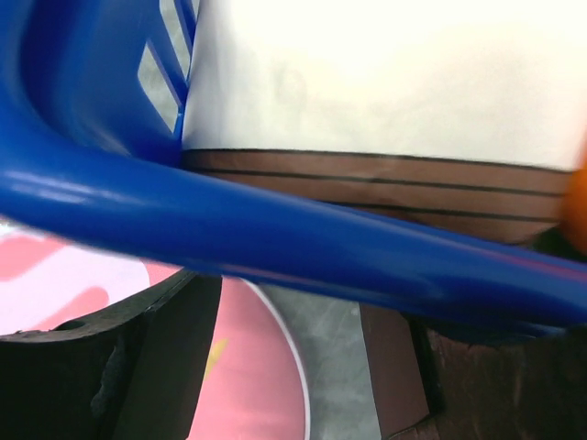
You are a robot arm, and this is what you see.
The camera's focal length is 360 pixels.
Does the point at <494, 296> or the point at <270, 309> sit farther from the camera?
The point at <270, 309>.
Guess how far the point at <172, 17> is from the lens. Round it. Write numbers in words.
Twenty-five centimetres.
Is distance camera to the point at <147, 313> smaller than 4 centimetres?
No.
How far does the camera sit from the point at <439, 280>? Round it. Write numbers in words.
Six centimetres.
